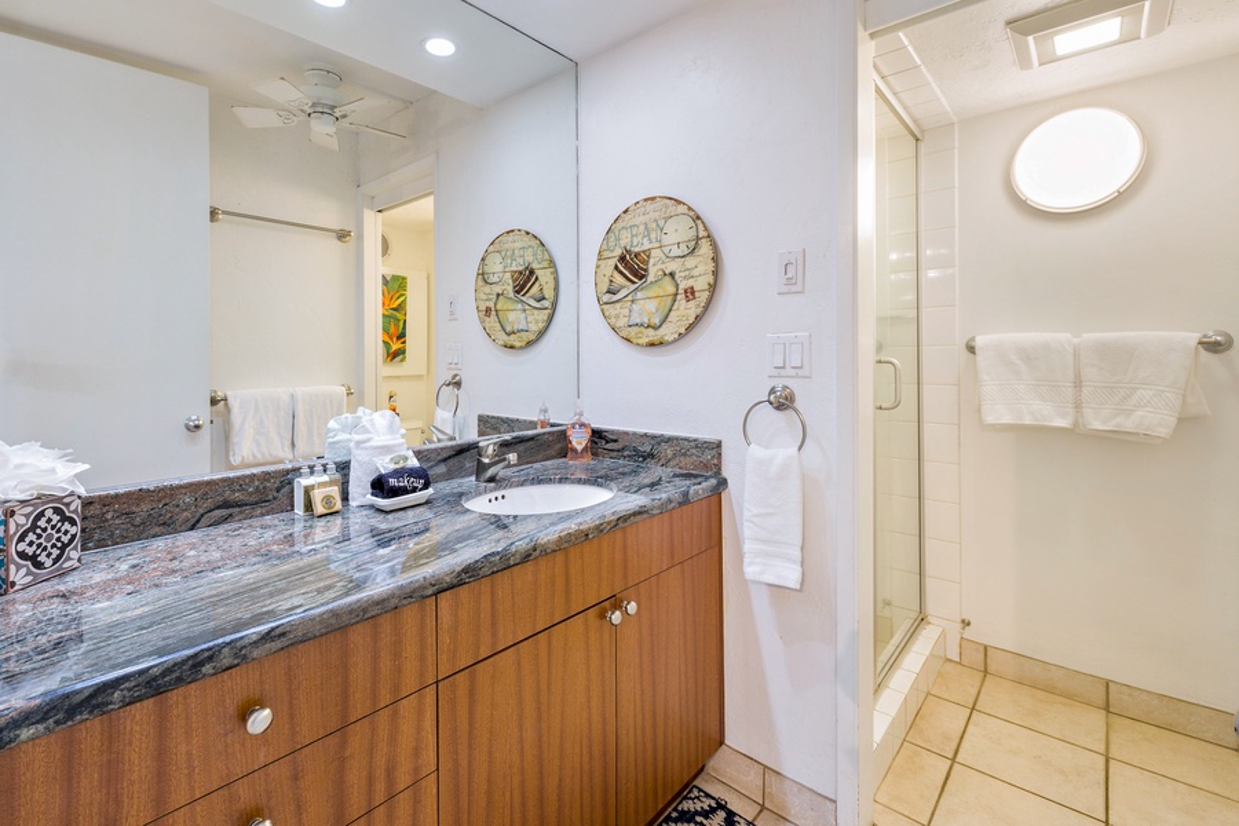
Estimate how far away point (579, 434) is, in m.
1.848
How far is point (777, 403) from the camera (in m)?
1.446
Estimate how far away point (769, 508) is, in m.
1.440
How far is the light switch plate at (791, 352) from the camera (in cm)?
144.6
